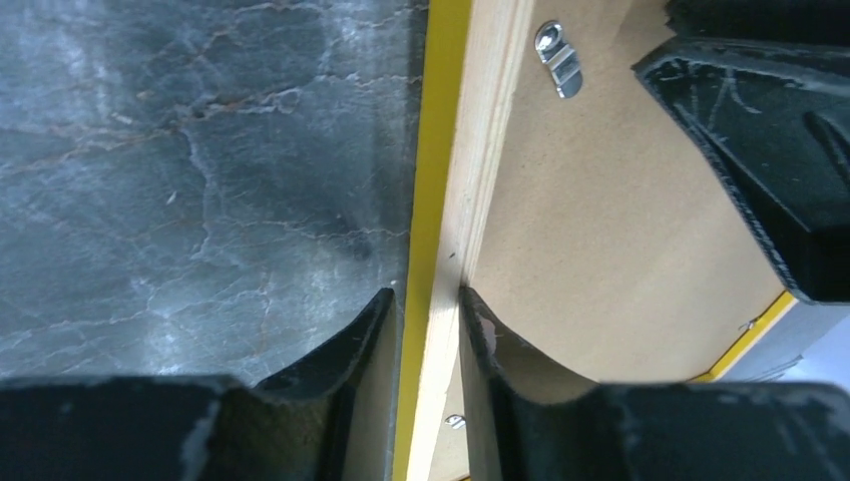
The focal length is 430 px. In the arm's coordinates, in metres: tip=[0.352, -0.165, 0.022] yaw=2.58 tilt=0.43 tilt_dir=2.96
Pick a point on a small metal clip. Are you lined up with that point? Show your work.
Small metal clip: pixel (556, 52)
Where the gripper would land: (421, 286)
Error right in the image ≈ 0.042 m
Error up in the image ≈ 0.074 m
Image right, in the arm's axes = (cos(yaw), sin(yaw)) = (cos(2.58), sin(2.58)) = (-0.846, 0.533)
Image up, in the arm's axes = (-sin(yaw), cos(yaw)) = (-0.533, -0.846)
Move = error right × image right + error up × image up = 0.042 × (-0.846, 0.533) + 0.074 × (-0.533, -0.846) = (-0.075, -0.040) m
New position = tip + move = (0.352, -0.165) + (-0.075, -0.040) = (0.277, -0.205) m
Distance to move = √((-0.075)² + (-0.040)²) = 0.085 m
Lined up (within 0.02 m)? 0.085 ≥ 0.02, so no
